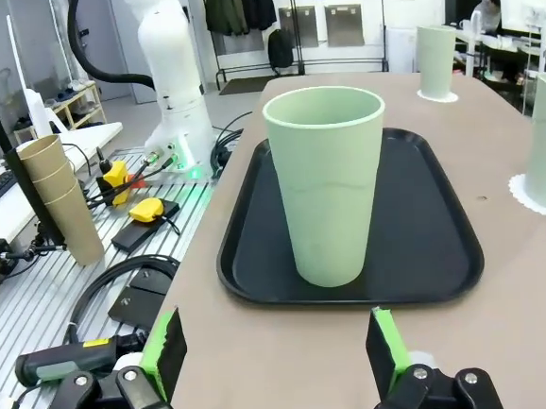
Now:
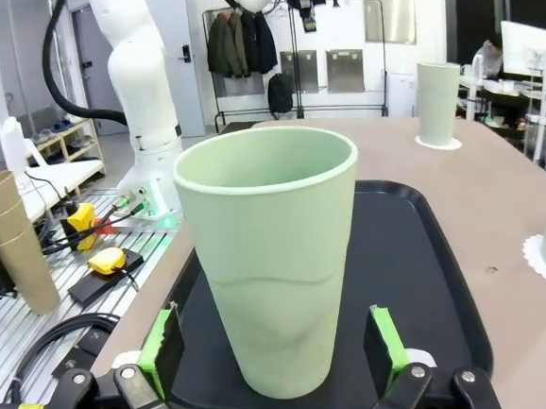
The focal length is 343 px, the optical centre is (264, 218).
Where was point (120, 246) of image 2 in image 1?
[155, 197]
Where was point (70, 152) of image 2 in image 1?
[75, 119]
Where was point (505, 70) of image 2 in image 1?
[504, 26]
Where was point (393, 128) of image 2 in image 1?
[395, 83]
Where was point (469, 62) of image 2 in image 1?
[468, 18]
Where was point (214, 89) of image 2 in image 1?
[214, 47]
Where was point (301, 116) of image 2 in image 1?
[302, 70]
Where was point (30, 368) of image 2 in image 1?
[84, 312]
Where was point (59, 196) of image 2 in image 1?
[86, 158]
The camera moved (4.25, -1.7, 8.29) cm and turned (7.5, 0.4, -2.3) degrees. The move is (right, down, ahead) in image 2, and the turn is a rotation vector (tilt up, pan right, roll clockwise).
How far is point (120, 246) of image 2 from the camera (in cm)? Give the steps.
Match in image 1: (155, 197)
Lens distortion: too large to triangulate
Estimated depth ≈ 67.0 cm
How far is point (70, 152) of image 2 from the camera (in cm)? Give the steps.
Match in image 1: (75, 119)
Lens distortion: too large to triangulate
Estimated depth ≈ 299.8 cm
